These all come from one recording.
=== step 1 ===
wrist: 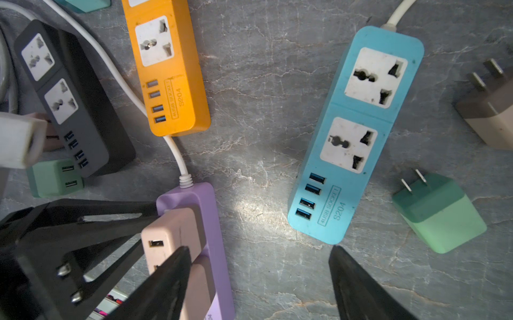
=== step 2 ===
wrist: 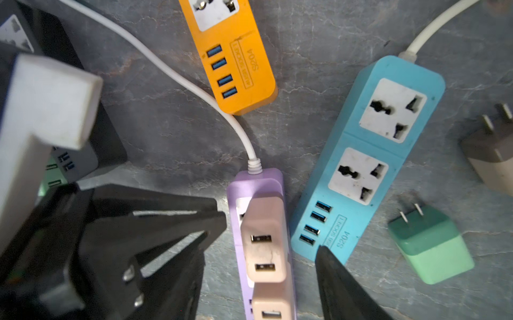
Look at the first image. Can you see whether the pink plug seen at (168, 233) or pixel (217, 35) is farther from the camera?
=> That would be pixel (217, 35).
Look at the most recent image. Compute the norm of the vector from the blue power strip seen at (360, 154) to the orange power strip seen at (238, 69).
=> Straight line: 0.110 m.
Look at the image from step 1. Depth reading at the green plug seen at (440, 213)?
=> It's about 0.137 m away.
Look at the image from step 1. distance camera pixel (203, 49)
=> Estimated at 0.186 m.
